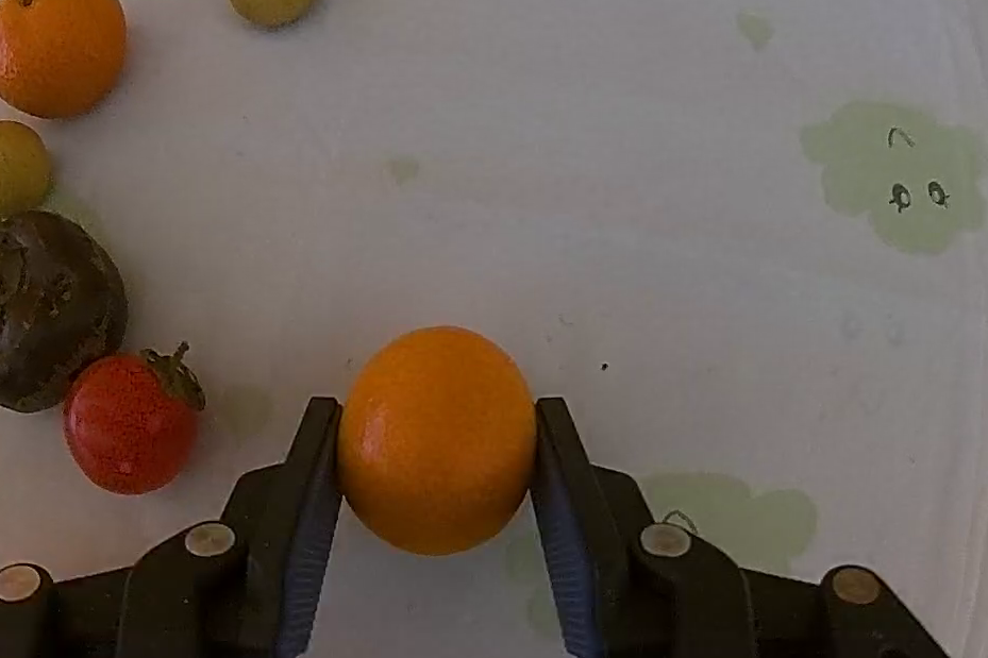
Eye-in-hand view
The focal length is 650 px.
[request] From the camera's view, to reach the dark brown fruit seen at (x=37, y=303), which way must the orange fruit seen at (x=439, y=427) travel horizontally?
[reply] Left.
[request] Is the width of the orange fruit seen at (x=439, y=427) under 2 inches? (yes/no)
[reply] Yes.
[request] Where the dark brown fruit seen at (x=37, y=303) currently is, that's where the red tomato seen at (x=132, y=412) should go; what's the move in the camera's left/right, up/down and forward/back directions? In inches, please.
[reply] Left 1.0 inches, up 0.8 inches, forward 0.2 inches.
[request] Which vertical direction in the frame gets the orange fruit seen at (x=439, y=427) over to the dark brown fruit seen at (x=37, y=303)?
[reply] Up.
